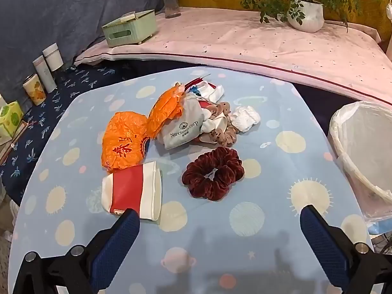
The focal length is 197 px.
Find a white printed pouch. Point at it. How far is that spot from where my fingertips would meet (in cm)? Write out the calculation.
Where the fingertips would meet: pixel (217, 201), depth ≈ 13.1 cm
White printed pouch: pixel (182, 131), depth ≈ 30.0 cm
Forward = object depth − fingertip depth = 30.0 − 13.1 = 16.9 cm
Right of the fingertips ≈ -5.4 cm
Down from the fingertips ≈ -6.3 cm
Straight-line distance = √(forward² + right² + down²) = √(16.9² + (-5.4)² + (-6.3)²) = 18.8 cm
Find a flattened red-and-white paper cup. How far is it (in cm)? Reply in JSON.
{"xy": [133, 190], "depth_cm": 25.1}
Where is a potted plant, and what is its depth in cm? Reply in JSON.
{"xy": [305, 15], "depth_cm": 57.6}
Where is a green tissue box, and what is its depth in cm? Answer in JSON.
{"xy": [129, 27], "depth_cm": 55.8}
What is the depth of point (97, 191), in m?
0.285
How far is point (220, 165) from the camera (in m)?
0.284
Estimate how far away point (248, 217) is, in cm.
24.7
